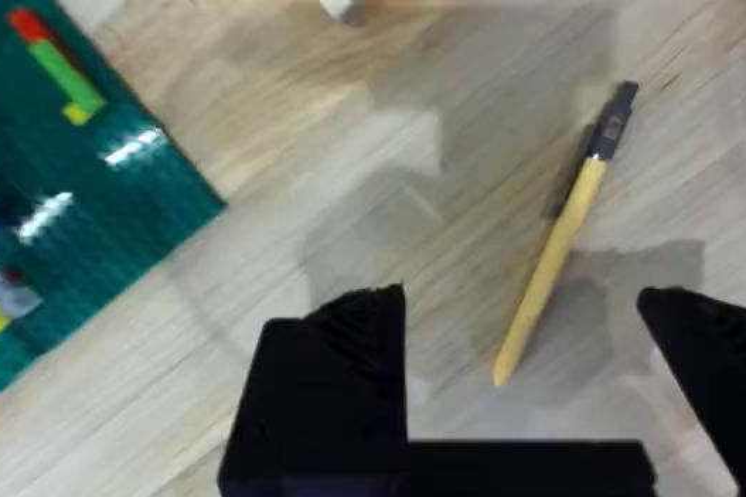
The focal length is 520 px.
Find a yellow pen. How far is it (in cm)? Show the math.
Position in the image: (606, 132)
Endpoints: (500, 384), (627, 83)
Apparent span = √((627 - 500)² + (384 - 83)²) = 327 px
Actual span ≈ 14.4 cm
Depth = focal length × actual span / apparent span = 520 × 14.4 / 327 = 22.9 cm
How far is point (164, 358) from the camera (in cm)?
25.8
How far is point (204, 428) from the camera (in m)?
0.266
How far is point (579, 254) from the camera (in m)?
0.237
